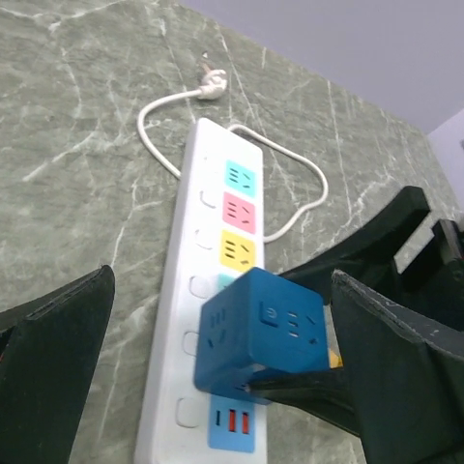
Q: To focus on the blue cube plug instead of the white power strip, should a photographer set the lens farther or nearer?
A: nearer
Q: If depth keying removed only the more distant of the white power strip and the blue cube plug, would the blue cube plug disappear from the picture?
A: no
